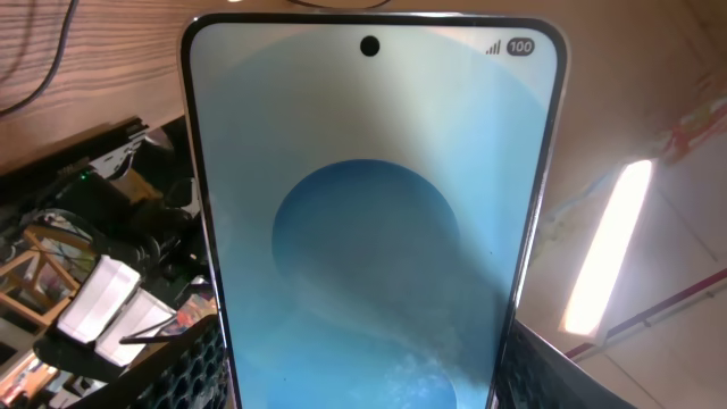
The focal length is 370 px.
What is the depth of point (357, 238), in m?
0.08
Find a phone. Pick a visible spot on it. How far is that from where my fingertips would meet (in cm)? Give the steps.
Where the fingertips would meet: at (360, 336), depth ~ 9.5 cm
Phone: at (372, 117), depth ~ 6.9 cm
Ahead = object depth - fingertip depth = 6.9 - 9.5 = -2.6 cm
Right of the fingertips ~ 0.2 cm
Down from the fingertips ~ -5.0 cm
Straight-line distance = sqrt(ahead**2 + right**2 + down**2) = sqrt((-2.6)**2 + 0.2**2 + (-5.0)**2) = 5.6 cm
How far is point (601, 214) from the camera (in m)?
2.21
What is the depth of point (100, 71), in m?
0.36
